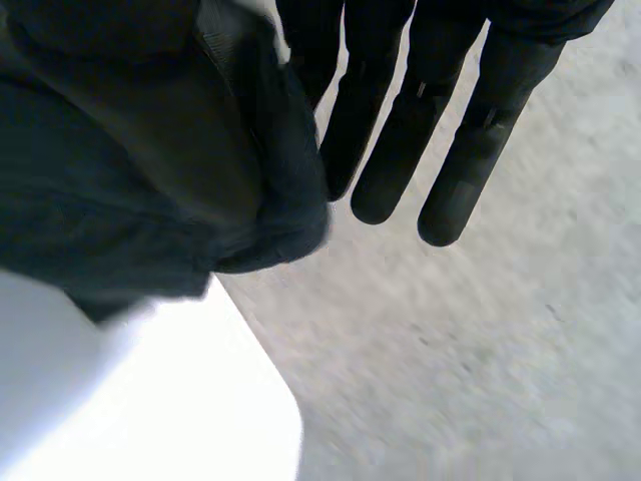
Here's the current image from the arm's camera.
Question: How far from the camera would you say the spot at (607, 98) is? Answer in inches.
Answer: 19.5 inches.

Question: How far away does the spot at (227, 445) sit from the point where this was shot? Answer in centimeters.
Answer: 37.0 centimeters.

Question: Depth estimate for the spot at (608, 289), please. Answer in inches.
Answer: 21.2 inches.

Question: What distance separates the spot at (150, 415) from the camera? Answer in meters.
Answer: 0.301 meters.

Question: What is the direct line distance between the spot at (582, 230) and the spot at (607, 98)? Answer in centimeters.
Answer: 17.0 centimeters.

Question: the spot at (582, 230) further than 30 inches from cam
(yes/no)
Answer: No.

